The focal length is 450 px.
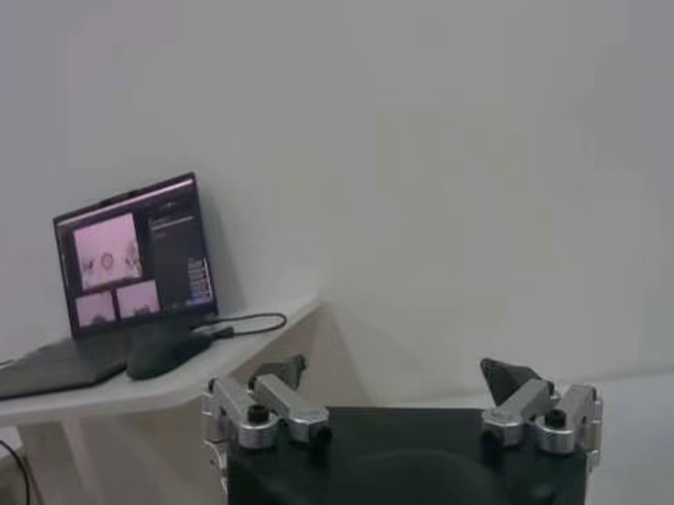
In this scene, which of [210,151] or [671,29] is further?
[210,151]

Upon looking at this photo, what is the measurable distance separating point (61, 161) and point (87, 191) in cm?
8.5

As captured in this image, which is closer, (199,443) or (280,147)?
(280,147)

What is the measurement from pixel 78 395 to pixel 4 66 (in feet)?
2.545

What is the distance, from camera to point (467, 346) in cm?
69.3

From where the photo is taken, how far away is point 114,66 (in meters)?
0.872

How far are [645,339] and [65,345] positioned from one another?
3.294 feet

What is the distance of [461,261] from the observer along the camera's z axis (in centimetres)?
67.8

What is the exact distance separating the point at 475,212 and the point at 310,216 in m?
0.270

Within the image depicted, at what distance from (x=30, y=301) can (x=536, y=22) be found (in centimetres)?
113.0

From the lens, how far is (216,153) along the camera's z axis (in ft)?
2.677

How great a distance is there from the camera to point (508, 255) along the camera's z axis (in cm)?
65.1

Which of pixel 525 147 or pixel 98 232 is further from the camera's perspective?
pixel 98 232

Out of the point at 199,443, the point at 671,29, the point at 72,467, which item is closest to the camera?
the point at 671,29

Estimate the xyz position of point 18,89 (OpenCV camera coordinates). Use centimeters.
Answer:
(-64.2, -32.9, 96.8)

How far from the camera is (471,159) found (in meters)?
0.654

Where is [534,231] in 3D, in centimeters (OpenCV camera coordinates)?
(28.7, -3.1, 63.2)

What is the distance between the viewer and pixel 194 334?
2.054 feet

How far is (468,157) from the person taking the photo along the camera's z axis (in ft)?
2.148

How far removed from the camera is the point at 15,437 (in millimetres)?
1112

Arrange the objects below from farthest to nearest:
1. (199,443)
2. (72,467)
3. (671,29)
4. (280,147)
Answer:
1. (199,443)
2. (72,467)
3. (280,147)
4. (671,29)

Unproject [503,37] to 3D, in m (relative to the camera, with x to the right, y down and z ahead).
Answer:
(0.234, -0.302, 0.614)

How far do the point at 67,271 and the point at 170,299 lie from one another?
0.880 feet
